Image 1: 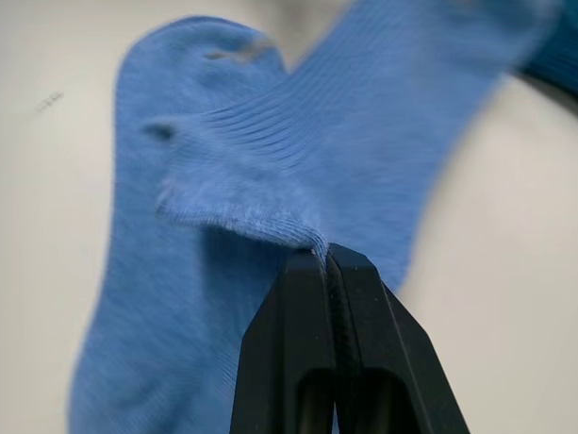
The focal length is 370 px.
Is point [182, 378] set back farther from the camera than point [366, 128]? No
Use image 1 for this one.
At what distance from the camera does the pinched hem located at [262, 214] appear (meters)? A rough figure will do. About 0.11 metres
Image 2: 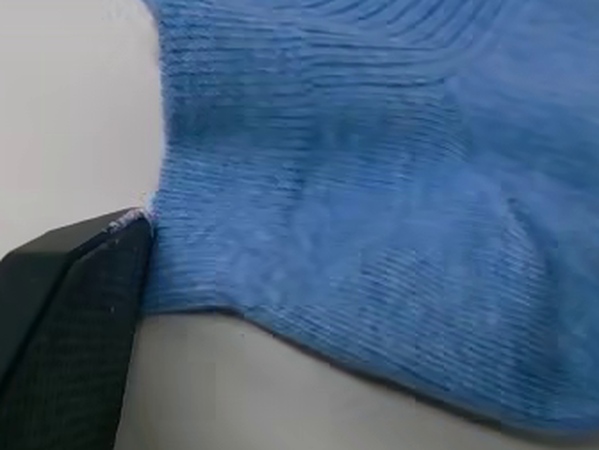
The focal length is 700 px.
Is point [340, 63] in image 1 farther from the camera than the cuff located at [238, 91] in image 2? Yes
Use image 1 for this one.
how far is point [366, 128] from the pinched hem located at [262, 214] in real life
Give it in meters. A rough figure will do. About 0.07 metres
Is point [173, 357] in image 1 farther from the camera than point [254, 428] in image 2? Yes
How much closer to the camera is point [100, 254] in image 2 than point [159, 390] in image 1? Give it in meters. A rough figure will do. 0.03 metres
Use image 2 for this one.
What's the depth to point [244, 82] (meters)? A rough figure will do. About 0.10 metres
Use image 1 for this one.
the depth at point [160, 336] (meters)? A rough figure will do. About 0.12 metres
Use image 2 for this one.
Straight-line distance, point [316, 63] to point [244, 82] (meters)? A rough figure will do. About 0.01 metres
